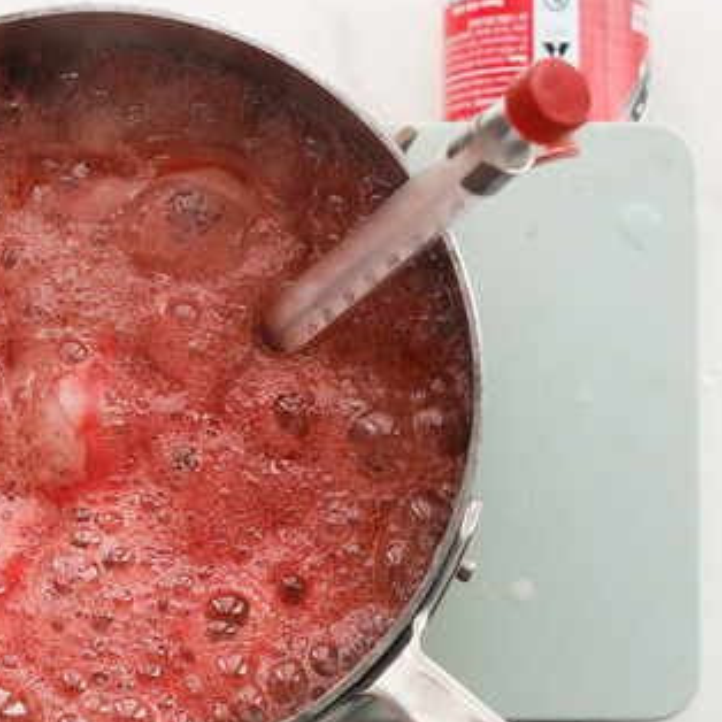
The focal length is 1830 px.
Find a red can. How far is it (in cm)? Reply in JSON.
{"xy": [546, 17], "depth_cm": 64.0}
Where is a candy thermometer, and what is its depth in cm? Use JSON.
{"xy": [433, 201], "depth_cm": 50.8}
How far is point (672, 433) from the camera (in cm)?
63.1
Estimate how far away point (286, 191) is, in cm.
58.4
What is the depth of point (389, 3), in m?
0.713
